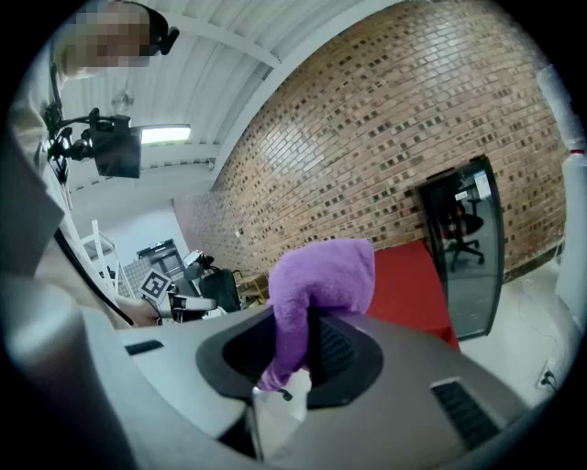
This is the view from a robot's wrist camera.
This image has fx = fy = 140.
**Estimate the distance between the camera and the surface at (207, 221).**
3.0 m

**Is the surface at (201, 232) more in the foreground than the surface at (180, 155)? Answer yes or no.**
no

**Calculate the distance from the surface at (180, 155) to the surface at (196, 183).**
0.6 m

